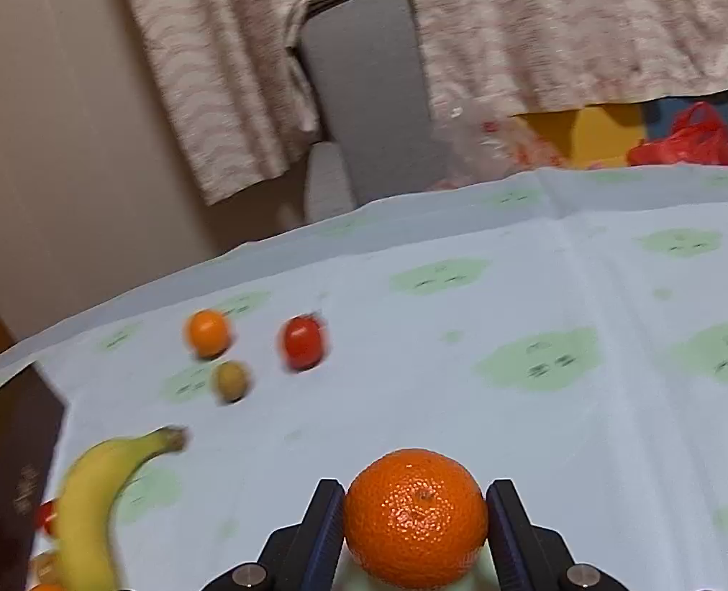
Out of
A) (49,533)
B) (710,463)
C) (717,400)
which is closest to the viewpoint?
(710,463)

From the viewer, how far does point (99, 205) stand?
123.5cm

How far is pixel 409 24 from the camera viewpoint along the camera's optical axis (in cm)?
86.6

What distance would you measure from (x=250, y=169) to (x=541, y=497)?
1.074 m

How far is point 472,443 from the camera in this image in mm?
182

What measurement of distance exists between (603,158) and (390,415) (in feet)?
3.310

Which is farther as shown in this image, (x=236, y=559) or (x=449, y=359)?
(x=449, y=359)

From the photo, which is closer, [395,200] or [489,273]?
[489,273]

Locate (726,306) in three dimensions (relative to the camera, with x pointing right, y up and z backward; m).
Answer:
(0.210, 0.004, -0.195)

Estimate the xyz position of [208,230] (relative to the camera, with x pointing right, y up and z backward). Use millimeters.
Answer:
(-488, 216, -1321)

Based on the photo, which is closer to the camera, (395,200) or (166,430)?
(166,430)

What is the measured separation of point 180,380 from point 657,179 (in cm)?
46.6

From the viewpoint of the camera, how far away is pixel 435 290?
300mm

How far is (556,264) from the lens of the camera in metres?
0.282

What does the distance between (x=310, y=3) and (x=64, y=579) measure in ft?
3.568

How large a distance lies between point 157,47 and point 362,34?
0.485m

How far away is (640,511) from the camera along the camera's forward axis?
12.5 cm

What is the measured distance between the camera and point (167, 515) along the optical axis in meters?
0.201

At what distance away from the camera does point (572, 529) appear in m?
0.131

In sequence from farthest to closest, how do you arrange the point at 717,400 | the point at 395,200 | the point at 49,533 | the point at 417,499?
the point at 395,200
the point at 49,533
the point at 717,400
the point at 417,499

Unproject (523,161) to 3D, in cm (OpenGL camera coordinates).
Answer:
(23.7, 21.4, -62.8)

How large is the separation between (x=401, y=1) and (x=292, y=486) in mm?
1027

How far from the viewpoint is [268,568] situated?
7.5cm
